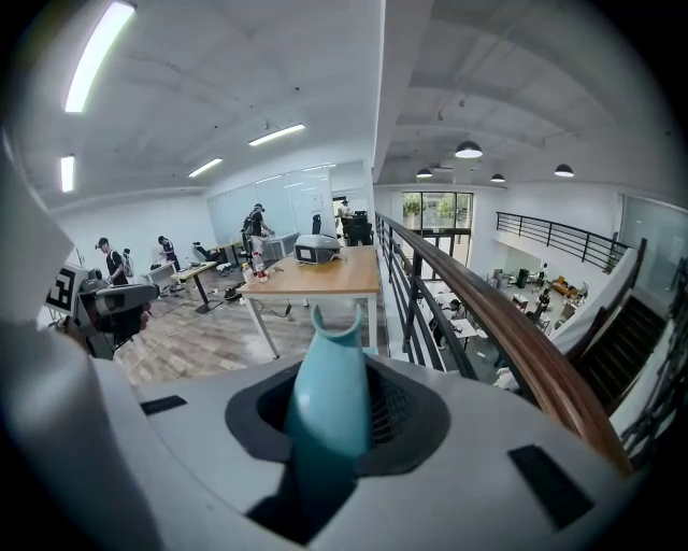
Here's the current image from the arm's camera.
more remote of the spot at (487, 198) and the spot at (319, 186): spot at (487, 198)
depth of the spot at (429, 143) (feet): 13.2
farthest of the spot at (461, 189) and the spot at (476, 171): spot at (461, 189)
